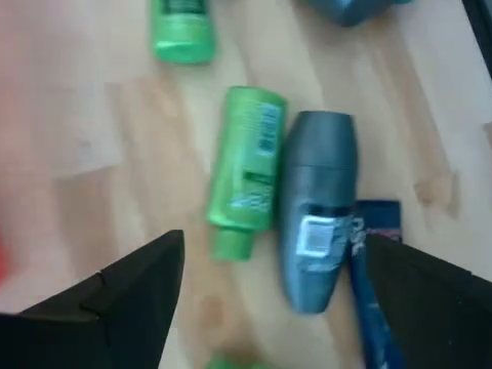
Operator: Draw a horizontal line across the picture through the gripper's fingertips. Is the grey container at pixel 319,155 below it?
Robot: No.
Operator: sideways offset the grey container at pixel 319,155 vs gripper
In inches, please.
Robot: Probably 1.3 inches right.
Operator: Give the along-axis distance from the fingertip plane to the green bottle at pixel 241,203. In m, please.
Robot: That'd be 0.087 metres.
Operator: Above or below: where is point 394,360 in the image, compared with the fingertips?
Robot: Point 394,360 appears below the fingertips in the image.
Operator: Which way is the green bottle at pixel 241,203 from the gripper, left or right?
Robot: Left, that's it.
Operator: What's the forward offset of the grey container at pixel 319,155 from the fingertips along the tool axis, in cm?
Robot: Around 9.4 centimetres to go.
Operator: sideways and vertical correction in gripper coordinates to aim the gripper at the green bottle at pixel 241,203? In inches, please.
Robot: Move 0.5 inches left and 0.8 inches down.
